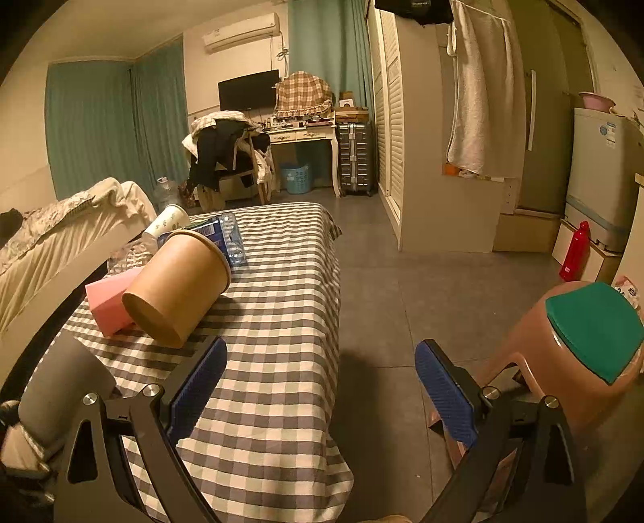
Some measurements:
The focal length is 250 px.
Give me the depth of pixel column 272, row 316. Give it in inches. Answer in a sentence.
Measured from the camera, pixel column 272, row 316 is 9.2 inches away.
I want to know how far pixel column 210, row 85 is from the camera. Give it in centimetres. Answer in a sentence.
The estimated depth of pixel column 210, row 85 from the camera is 216.3 centimetres.
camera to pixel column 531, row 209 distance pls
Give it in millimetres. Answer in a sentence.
The camera sees pixel column 531, row 209 at a depth of 1124 millimetres.
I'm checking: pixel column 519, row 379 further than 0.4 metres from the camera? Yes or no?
yes
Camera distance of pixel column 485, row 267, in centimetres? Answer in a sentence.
Pixel column 485, row 267 is at a depth of 116.1 centimetres.
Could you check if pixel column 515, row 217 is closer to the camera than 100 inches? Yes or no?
yes
